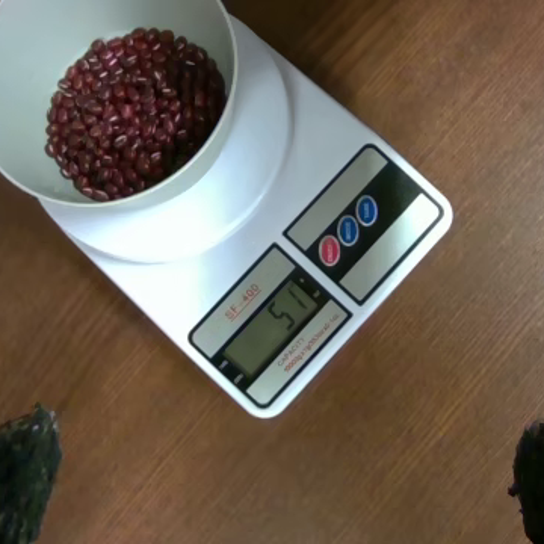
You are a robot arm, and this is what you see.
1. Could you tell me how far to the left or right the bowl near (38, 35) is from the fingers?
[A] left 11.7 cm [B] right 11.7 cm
[A]
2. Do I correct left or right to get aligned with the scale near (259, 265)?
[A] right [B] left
[B]
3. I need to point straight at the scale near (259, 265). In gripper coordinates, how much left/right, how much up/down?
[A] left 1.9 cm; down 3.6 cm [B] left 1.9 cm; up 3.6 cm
[A]
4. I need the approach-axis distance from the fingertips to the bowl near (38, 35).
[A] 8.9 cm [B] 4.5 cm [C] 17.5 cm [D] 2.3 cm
[C]
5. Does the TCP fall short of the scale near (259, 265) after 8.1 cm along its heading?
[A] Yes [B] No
[A]
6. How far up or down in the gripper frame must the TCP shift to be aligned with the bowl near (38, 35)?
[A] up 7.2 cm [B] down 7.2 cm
[A]
